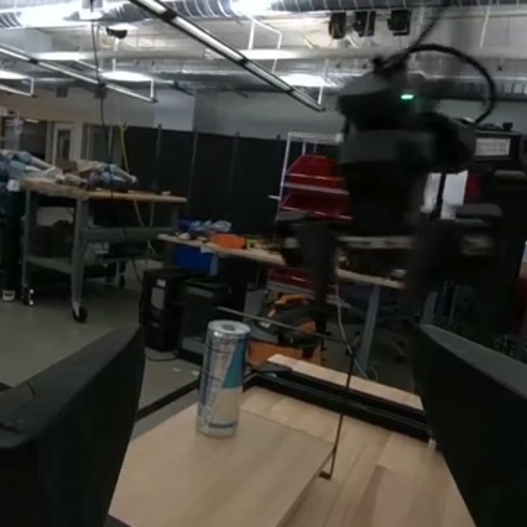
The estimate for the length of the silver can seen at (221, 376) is 14.4 cm.
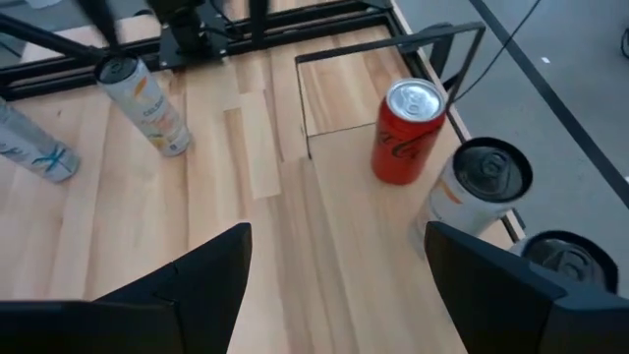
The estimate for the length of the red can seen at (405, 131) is 12.7 cm.
